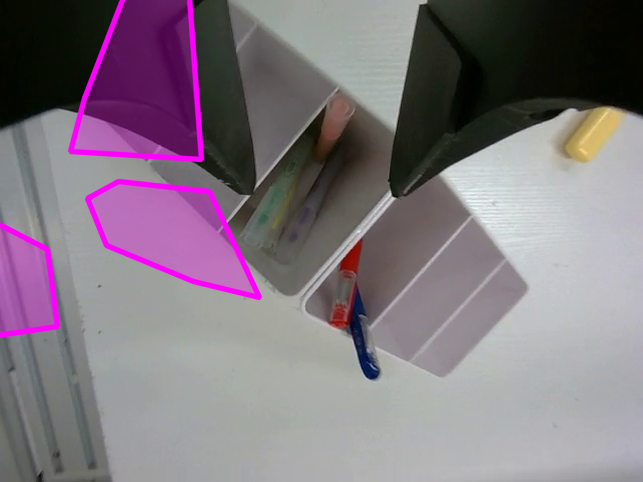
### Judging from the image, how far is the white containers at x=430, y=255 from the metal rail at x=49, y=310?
312mm.

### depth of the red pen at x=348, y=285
219mm.

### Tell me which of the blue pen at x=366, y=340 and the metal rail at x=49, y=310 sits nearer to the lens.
The blue pen.

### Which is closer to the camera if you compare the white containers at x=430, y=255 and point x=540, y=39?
Point x=540, y=39.

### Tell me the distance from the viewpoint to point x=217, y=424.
356mm.

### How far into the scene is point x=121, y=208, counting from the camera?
298mm.

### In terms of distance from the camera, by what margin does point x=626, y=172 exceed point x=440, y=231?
119mm.

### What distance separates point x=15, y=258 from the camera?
315mm.

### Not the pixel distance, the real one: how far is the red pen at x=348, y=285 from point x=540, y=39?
173mm.

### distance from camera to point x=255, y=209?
218mm.

